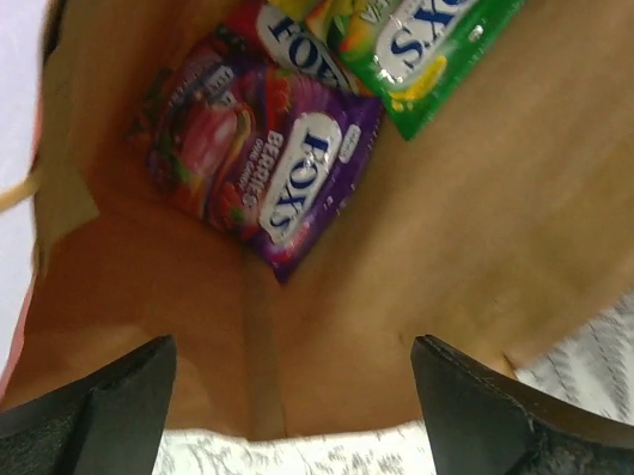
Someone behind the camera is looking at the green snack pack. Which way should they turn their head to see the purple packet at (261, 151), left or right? left
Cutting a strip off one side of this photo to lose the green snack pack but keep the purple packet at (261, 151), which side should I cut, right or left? right
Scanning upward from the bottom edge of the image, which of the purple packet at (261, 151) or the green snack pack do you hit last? the green snack pack
